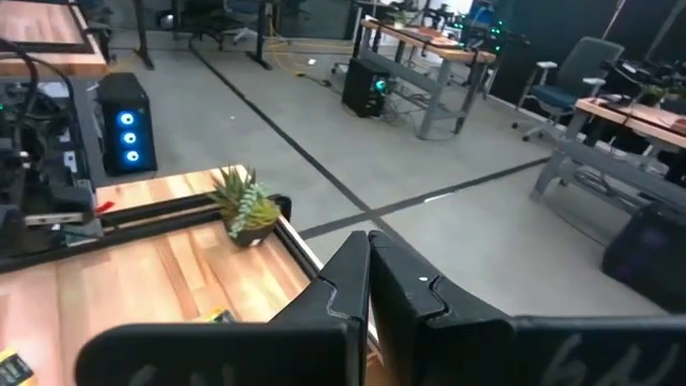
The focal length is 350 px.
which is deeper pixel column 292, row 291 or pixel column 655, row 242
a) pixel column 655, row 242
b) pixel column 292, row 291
a
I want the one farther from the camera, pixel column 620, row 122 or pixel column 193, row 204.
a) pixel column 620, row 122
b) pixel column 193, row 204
a
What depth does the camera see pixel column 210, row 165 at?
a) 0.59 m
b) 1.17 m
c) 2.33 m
c
